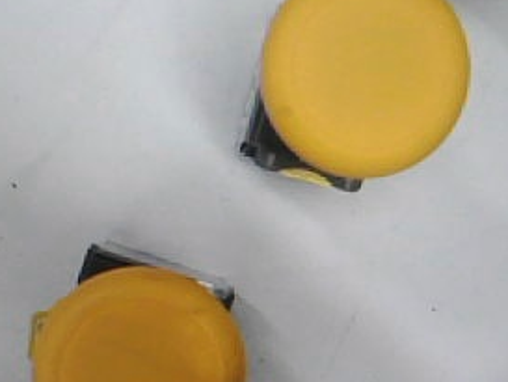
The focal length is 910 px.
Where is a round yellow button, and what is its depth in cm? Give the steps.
Position in the image: (140, 356)
Edge pixels: (34, 370), (244, 370)
Span in pixels = 244 - 34 = 210 px
True span: about 3.7 cm
Distance from the camera = focal length * true span / span in pixels = 910 * 3.7 / 210 = 16.0 cm
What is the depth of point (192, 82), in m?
0.232
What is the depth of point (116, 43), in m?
0.228
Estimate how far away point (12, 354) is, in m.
0.233
